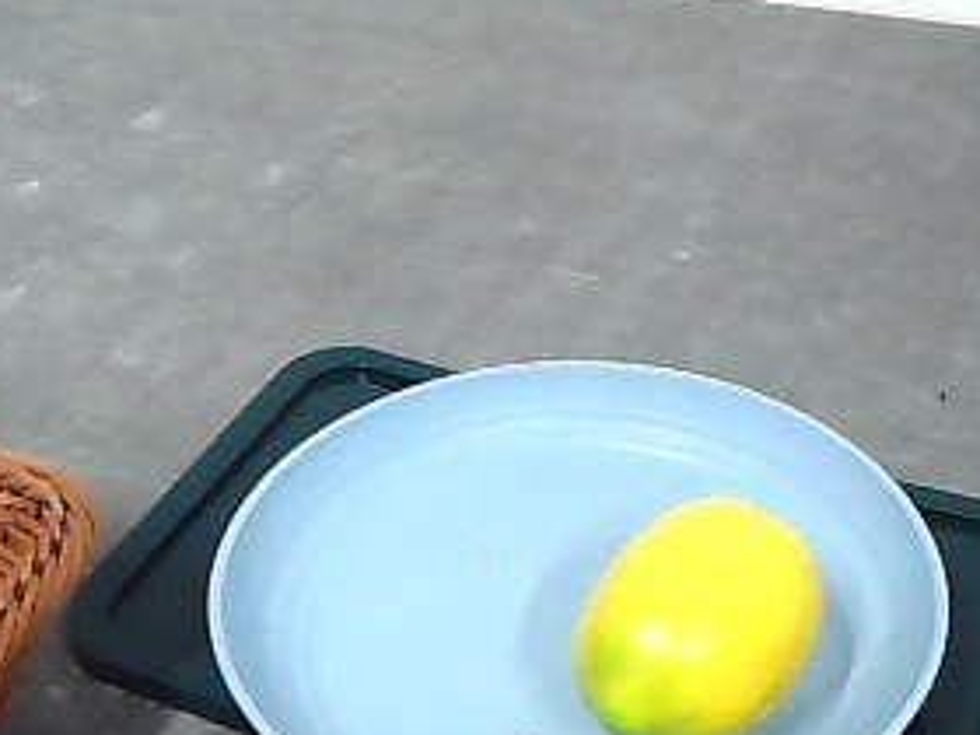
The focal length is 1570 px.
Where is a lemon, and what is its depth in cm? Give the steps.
Pixel: (694, 635)
Opposite edges: (605, 721), (796, 530)
Size in the image = √((796 - 605)² + (721 - 530)²) = 270 px
Actual size ≈ 7.1 cm
Depth = focal length · actual size / size in the image = 1570 · 7.1 / 270 = 41.3 cm
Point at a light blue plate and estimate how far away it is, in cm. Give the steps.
Pixel: (407, 572)
Opposite edges: (221, 542), (934, 667)
Size in the image = √((934 - 221)² + (667 - 542)²) = 724 px
Actual size ≈ 19.5 cm
Depth = focal length · actual size / size in the image = 1570 · 19.5 / 724 = 42.3 cm
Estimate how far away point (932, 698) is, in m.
0.427
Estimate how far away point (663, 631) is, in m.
0.379
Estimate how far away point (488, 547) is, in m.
0.473
